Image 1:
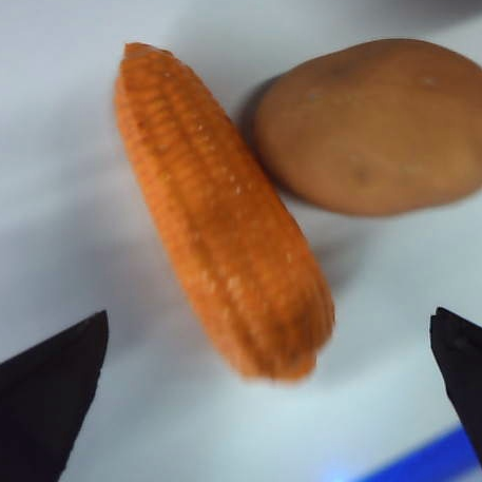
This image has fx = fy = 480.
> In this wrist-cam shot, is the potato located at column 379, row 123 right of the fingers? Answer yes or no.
Yes.
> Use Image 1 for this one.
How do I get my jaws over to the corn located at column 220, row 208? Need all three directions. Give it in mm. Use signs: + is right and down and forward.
(-16, -24, 32)
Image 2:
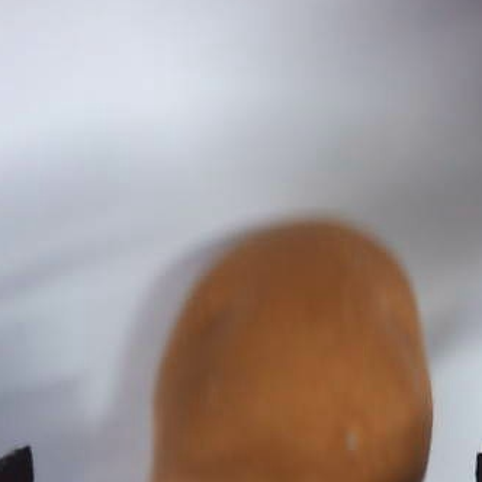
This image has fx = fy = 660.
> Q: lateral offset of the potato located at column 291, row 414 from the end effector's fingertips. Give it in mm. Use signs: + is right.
7
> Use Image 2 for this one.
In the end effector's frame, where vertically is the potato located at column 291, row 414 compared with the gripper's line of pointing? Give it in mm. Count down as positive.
-6
